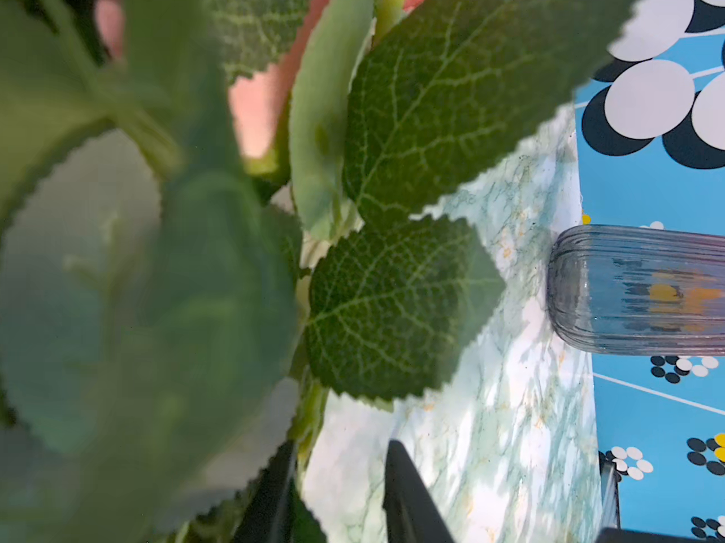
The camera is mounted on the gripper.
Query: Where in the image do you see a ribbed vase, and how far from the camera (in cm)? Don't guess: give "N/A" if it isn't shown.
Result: 689,293, 29.1cm
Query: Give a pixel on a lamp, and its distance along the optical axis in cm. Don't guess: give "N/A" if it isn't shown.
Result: N/A
